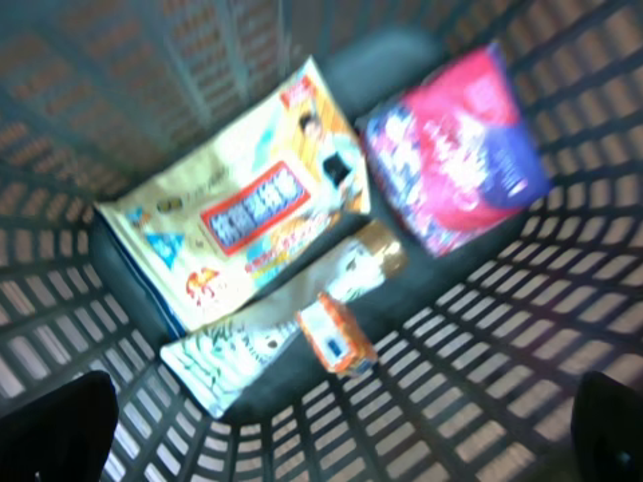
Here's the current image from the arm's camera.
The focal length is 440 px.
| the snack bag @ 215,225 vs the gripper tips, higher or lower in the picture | Higher |
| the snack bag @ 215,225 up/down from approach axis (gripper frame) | 3 inches down |
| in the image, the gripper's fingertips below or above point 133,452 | Above |
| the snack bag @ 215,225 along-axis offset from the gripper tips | 10 inches |
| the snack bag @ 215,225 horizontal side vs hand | Left |
